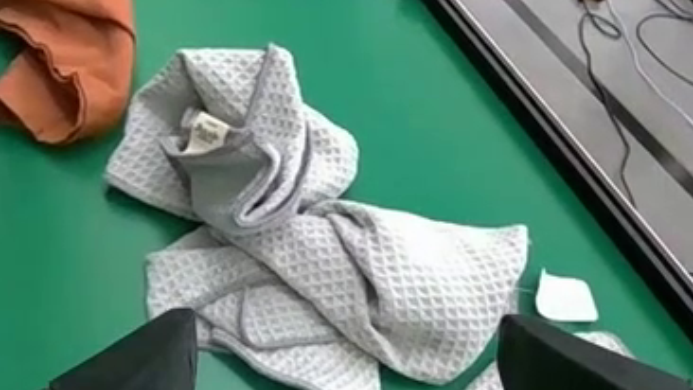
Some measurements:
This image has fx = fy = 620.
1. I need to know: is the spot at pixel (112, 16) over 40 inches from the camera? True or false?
False
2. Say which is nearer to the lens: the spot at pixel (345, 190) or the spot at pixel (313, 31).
spot at pixel (345, 190)
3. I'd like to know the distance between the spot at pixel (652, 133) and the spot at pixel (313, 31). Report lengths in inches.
71.5
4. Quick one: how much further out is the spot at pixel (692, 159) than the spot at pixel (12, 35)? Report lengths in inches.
61.2
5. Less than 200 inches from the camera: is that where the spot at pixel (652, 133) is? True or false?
True
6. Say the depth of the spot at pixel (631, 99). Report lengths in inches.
86.4
